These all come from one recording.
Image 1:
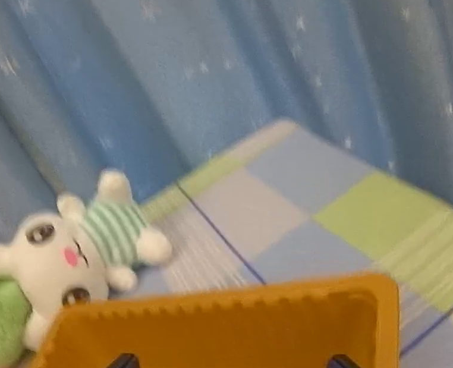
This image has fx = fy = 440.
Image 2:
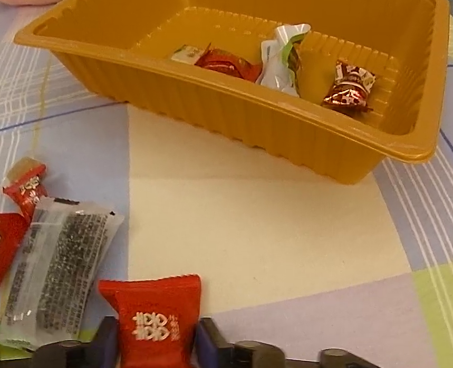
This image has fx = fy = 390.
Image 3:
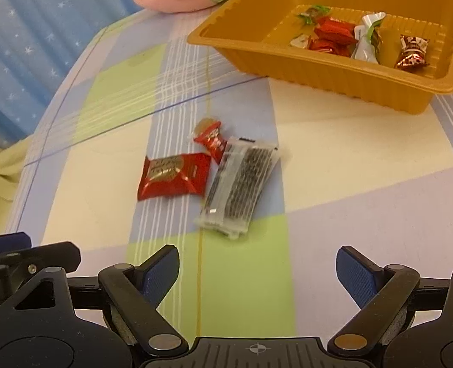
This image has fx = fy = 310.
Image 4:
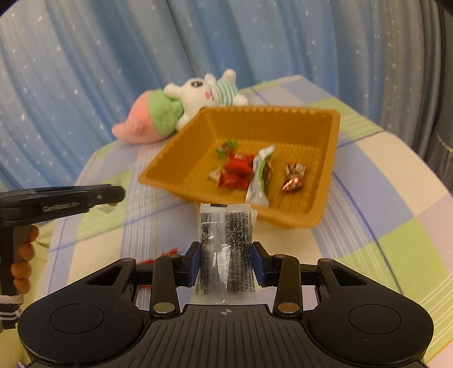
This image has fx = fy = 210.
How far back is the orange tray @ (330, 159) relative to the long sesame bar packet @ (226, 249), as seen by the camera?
9.0 cm

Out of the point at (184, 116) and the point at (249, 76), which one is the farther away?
the point at (249, 76)

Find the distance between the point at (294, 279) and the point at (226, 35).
77.0 cm

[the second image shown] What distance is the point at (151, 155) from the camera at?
25.0 cm

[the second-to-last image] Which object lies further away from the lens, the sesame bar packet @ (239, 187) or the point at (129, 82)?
the point at (129, 82)

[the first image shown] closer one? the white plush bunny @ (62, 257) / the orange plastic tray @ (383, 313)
the orange plastic tray

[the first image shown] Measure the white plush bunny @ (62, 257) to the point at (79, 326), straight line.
9.7 cm

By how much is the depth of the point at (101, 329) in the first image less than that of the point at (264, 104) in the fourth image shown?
17.0 cm

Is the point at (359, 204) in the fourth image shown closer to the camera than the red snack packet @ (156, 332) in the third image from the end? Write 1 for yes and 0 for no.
0

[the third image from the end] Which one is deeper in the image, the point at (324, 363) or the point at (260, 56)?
the point at (260, 56)

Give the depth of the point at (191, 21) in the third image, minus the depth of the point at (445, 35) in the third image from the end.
28.7 cm

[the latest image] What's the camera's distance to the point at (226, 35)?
57.6 cm

